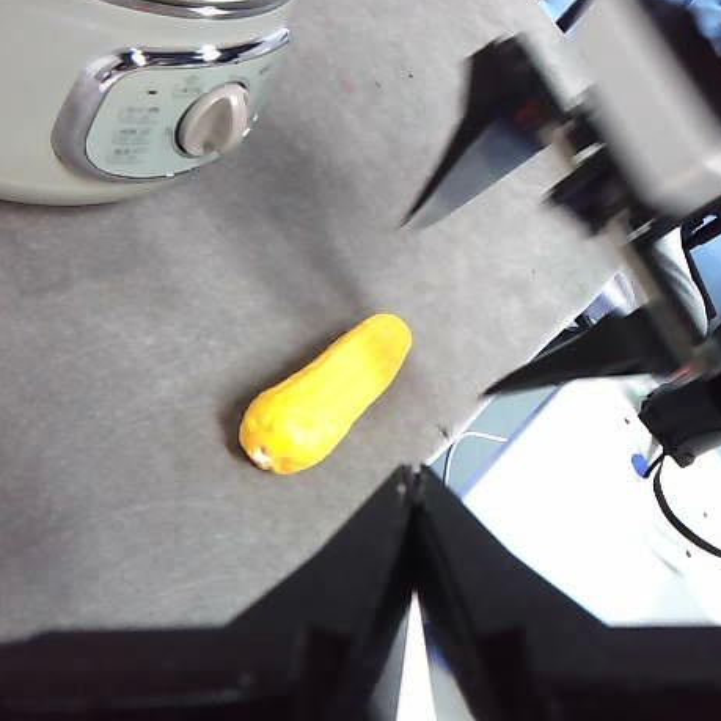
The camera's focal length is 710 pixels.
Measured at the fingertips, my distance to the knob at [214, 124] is 0.242m.
